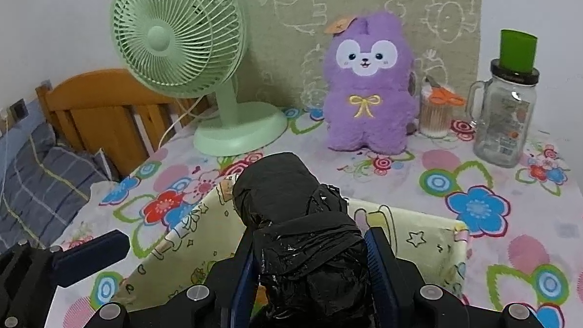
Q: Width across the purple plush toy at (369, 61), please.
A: The purple plush toy at (369, 61): about 117 millimeters.
